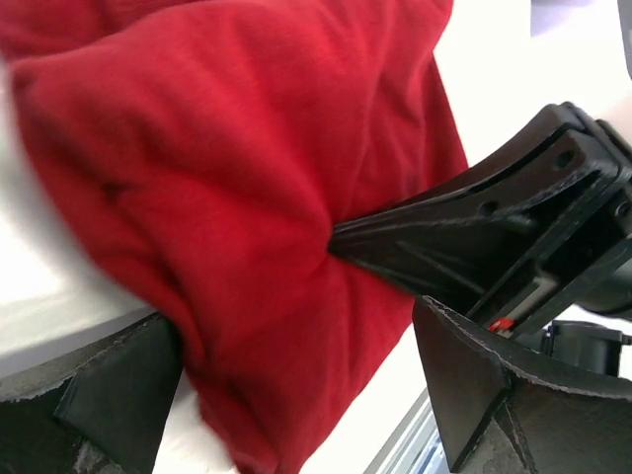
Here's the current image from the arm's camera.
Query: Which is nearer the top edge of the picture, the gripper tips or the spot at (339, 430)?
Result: the gripper tips
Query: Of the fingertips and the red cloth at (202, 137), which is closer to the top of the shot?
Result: the red cloth at (202, 137)
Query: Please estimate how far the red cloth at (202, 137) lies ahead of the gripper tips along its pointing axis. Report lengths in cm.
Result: 2.3 centimetres
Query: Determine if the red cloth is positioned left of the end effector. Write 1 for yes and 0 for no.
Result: 1
